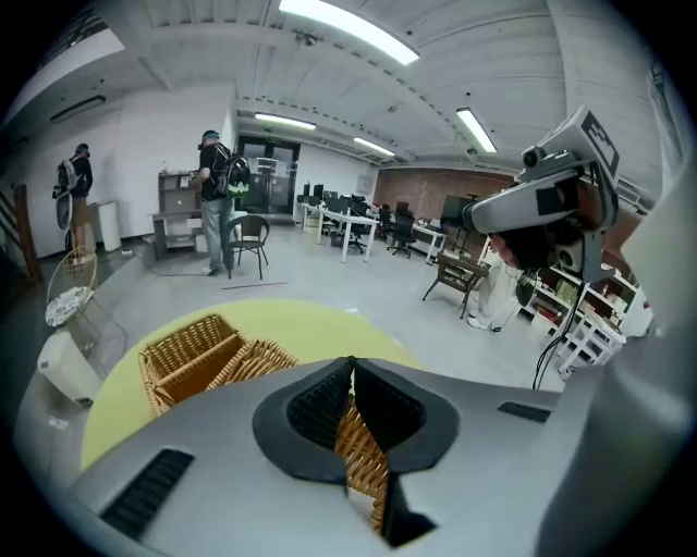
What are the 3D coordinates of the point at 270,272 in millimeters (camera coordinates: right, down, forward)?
(-1029, -66, 2033)

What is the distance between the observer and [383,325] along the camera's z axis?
58.86 inches

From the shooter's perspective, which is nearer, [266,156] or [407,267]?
[407,267]

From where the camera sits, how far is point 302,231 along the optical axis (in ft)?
14.63

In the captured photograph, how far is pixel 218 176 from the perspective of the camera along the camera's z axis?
1305mm

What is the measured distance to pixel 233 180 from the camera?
1370 millimetres

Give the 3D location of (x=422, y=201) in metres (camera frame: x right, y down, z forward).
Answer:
(2.136, -2.228, 4.336)

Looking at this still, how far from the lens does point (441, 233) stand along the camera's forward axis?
12.366ft

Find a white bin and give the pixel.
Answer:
(68, 368)

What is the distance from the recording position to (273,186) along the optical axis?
4.38 m

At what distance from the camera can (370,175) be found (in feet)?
17.23

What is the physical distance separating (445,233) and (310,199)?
3.47 meters

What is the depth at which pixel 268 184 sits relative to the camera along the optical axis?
4285mm

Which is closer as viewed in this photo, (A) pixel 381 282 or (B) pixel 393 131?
(A) pixel 381 282

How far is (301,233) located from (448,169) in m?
4.35

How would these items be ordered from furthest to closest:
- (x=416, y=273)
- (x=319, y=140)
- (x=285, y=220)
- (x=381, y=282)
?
(x=285, y=220) > (x=319, y=140) > (x=416, y=273) > (x=381, y=282)

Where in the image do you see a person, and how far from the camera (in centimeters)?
[215, 196], 139.6 centimeters

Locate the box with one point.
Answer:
[194,351]

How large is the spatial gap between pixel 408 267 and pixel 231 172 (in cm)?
320.7

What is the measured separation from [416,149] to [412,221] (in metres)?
2.05
